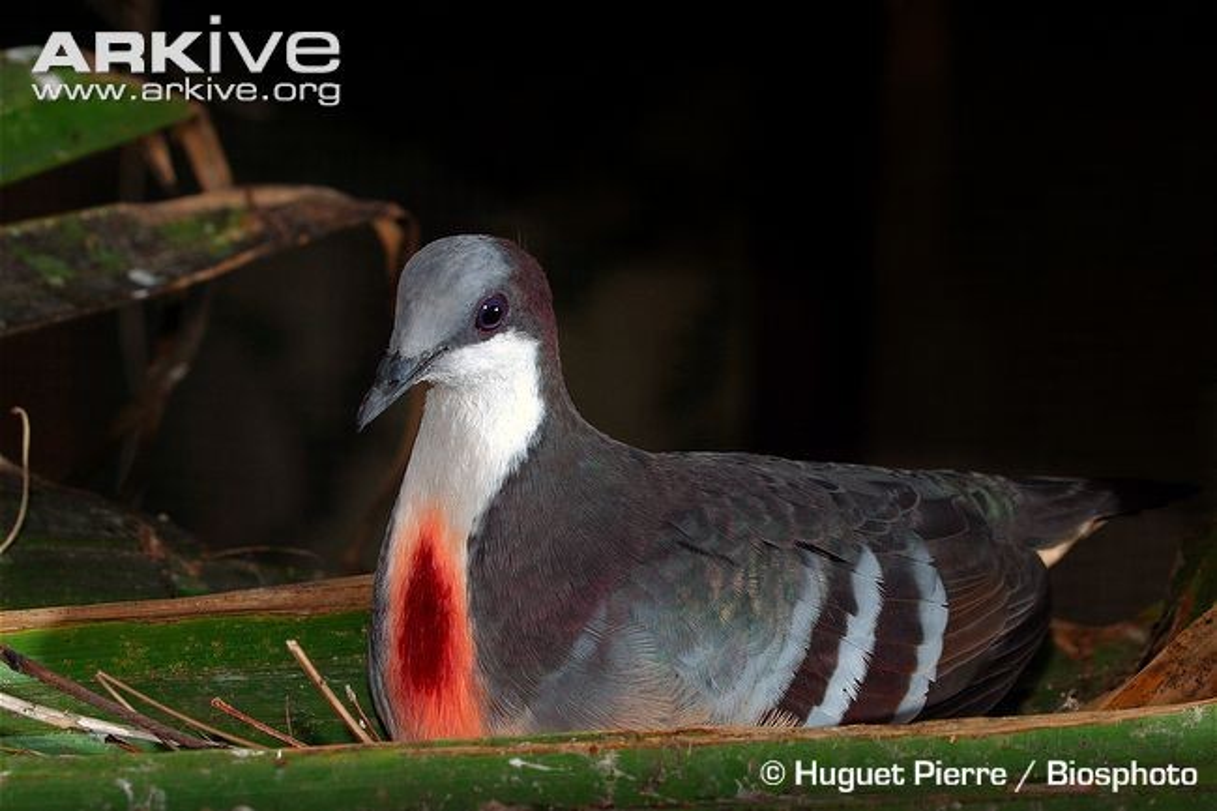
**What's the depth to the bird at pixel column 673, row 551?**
That's 775 millimetres.

